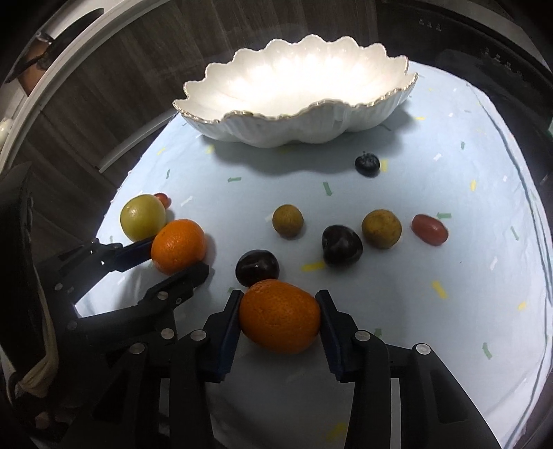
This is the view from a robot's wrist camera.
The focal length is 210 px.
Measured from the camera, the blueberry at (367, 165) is 16.1 centimetres away.
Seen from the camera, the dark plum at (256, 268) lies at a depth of 13.0 centimetres.
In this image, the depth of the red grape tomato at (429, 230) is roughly 12.4 centimetres.
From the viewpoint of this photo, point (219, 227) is 17.8 centimetres away.
